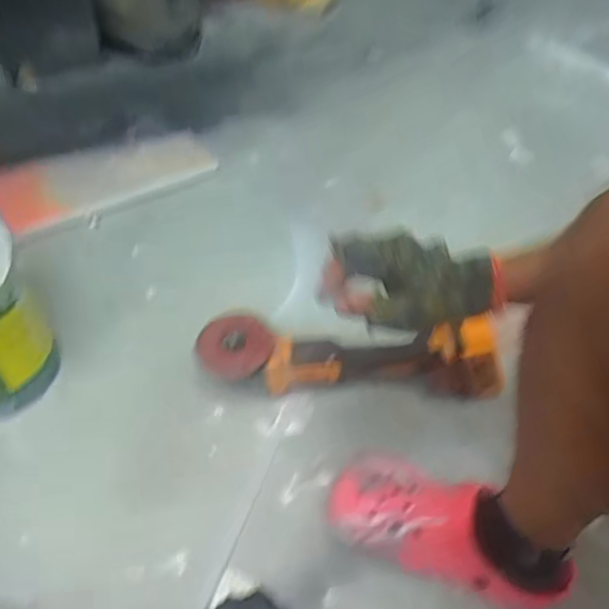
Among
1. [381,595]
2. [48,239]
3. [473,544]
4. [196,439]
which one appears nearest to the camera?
[473,544]

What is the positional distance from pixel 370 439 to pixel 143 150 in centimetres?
76.0

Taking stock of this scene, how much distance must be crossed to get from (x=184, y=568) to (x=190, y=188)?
2.388 ft

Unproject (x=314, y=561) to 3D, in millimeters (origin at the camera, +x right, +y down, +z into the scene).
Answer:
(12, 289, 627)

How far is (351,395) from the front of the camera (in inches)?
30.13

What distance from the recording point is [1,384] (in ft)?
2.205

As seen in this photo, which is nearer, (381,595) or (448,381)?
(381,595)

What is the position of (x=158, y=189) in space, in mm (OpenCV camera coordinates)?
(-282, -222, 1080)

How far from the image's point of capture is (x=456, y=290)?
1.534ft

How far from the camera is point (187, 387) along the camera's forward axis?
2.491 ft

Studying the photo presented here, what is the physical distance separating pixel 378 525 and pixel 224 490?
0.203m

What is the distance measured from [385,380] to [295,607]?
29.9 centimetres

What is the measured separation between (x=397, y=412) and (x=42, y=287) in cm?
54.8

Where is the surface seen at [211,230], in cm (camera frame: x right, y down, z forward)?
(-18.4, -14.8, 111.1)

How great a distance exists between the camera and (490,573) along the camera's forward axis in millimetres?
561

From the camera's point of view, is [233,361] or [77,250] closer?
[233,361]

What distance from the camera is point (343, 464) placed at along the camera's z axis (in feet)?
2.311

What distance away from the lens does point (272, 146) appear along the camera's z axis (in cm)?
123.4

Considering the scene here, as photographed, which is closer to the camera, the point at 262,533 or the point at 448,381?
the point at 262,533

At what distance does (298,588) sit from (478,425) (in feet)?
0.983

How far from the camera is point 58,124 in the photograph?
1087mm

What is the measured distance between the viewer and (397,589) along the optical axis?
62.1 centimetres

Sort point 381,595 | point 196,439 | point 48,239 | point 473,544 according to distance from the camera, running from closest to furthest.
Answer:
point 473,544
point 381,595
point 196,439
point 48,239
